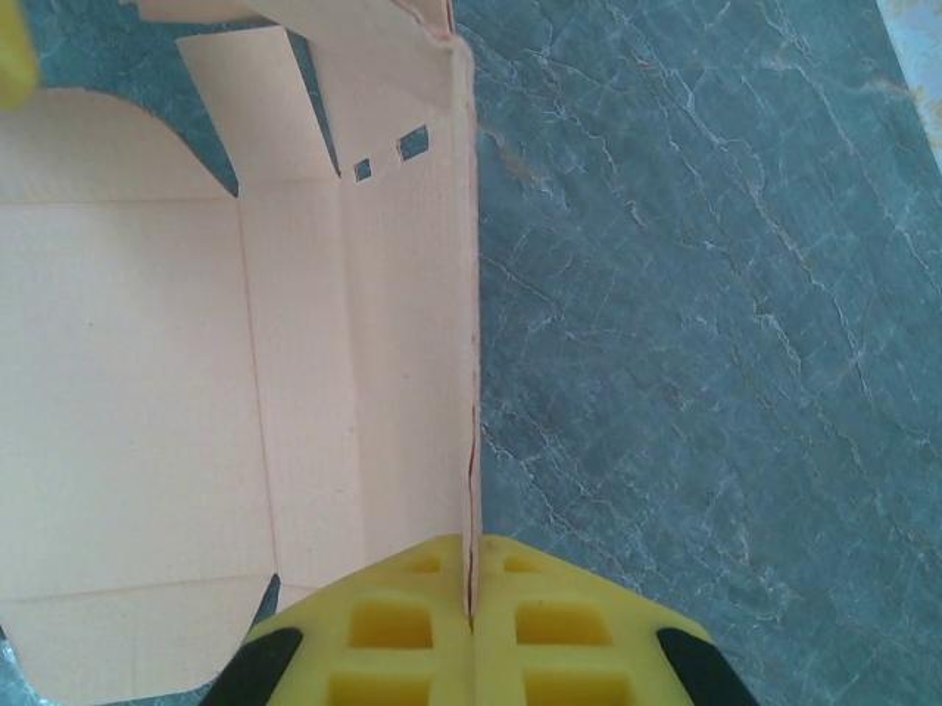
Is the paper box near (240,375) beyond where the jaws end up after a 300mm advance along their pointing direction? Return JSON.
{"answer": false}
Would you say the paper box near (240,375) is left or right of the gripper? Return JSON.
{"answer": "left"}
